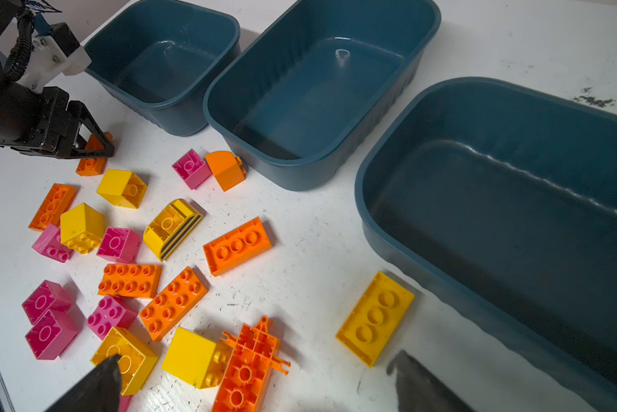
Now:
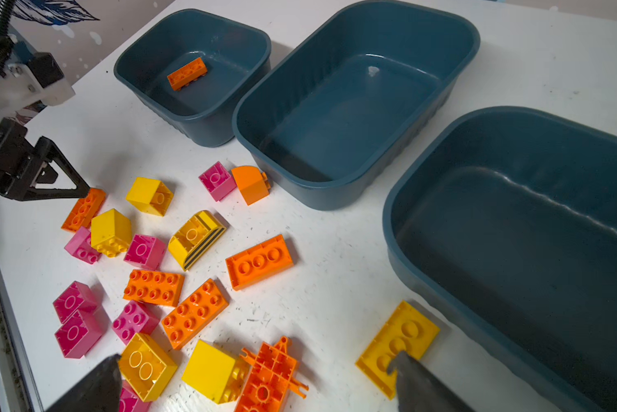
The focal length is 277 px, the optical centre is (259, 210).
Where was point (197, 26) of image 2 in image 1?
[165, 14]
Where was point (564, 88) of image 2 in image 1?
[520, 62]
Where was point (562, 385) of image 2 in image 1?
[525, 332]
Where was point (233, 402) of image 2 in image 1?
[216, 386]
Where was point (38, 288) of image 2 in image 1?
[5, 291]
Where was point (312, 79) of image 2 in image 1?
[283, 63]
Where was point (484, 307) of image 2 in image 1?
[455, 272]
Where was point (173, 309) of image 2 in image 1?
[151, 300]
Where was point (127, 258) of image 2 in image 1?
[100, 252]
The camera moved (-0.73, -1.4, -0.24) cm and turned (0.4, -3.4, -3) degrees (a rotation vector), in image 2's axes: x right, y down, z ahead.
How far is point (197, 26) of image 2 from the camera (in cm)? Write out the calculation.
In image 1: (165, 14)
Lens distortion: small, but non-square pixels can throw off triangulation
Estimated depth: about 45.5 cm
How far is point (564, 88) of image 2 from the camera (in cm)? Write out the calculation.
In image 1: (520, 62)
Lens distortion: small, but non-square pixels can throw off triangulation
Estimated depth: about 28.8 cm
